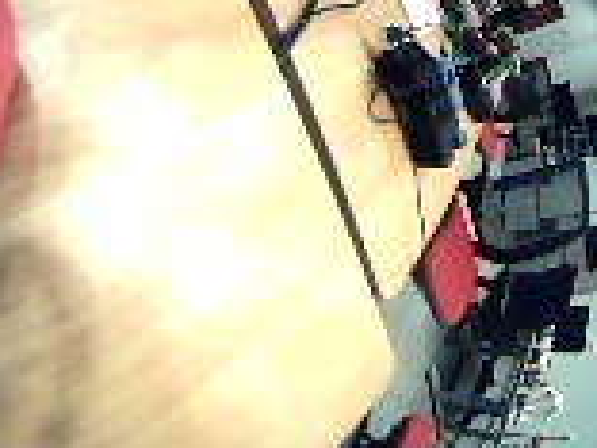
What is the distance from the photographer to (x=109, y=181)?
5.27 inches

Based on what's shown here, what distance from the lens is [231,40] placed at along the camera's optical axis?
170mm

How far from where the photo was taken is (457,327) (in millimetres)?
2407

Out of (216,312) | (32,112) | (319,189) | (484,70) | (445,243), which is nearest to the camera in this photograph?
(32,112)

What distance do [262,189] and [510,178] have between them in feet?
3.865

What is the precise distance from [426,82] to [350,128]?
0.152 meters

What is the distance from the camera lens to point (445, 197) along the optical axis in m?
0.528

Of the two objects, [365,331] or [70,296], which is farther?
[365,331]

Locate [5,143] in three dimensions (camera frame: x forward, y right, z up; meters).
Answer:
(0.095, -0.142, 0.023)

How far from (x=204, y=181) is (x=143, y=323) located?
0.298 feet

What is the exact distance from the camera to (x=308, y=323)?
23.7 cm

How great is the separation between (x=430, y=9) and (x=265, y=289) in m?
0.753

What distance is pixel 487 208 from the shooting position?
976 mm

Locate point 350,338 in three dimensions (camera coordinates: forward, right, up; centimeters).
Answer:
(27.4, 4.7, -10.8)

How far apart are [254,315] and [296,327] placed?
0.041 meters

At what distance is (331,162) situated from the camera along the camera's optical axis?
32.0 cm

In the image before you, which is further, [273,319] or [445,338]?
[445,338]

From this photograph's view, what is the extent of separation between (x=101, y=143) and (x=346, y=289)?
0.220m

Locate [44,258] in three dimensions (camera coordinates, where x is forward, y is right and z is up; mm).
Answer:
(117, -123, -30)

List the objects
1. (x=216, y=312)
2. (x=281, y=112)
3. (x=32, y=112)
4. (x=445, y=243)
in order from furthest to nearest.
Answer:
(x=445, y=243) > (x=281, y=112) > (x=216, y=312) > (x=32, y=112)

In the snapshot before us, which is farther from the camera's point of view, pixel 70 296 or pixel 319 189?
pixel 319 189

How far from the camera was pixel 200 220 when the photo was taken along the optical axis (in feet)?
0.563

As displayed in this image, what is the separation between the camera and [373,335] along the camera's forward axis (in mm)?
299
